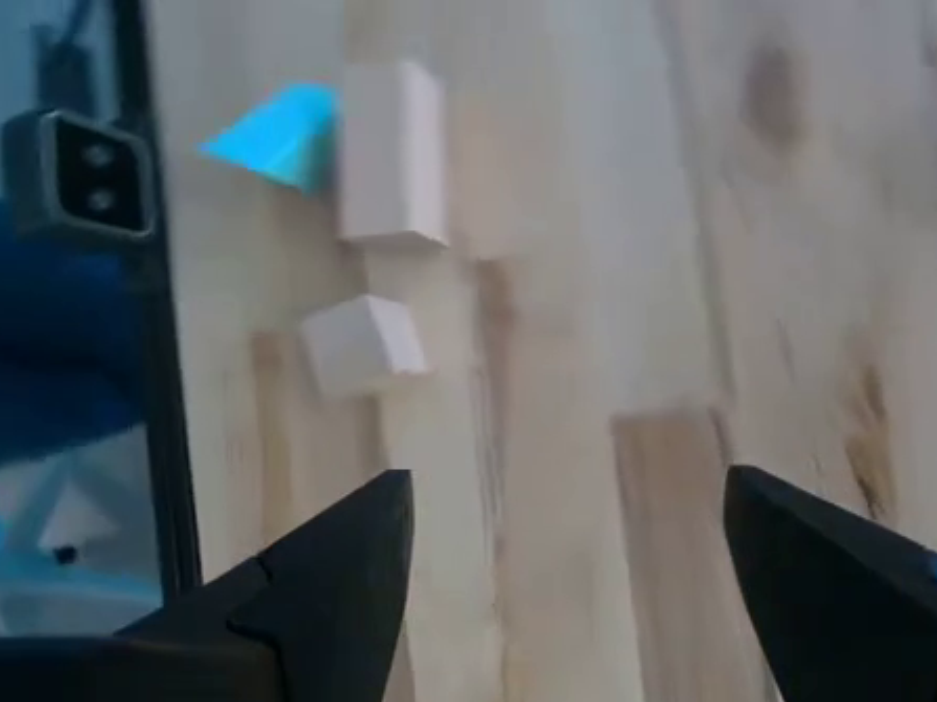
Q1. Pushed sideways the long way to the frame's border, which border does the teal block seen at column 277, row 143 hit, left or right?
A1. right

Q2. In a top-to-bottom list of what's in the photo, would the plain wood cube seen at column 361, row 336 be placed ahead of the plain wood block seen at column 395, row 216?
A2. no

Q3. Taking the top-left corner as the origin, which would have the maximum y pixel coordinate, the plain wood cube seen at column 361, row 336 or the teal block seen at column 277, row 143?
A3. the plain wood cube

